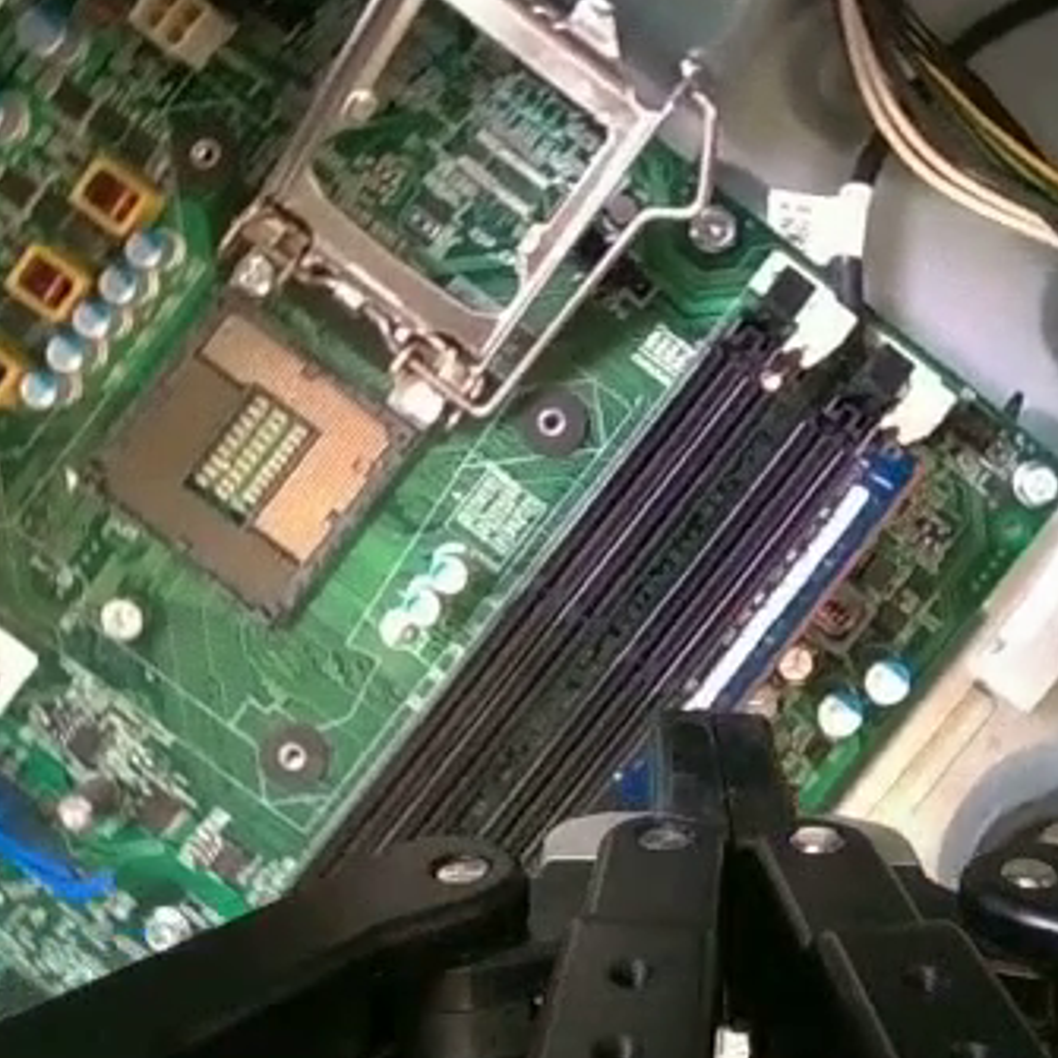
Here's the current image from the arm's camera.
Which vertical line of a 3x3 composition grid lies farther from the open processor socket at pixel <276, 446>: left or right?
right

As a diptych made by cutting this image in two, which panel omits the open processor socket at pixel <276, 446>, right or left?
right

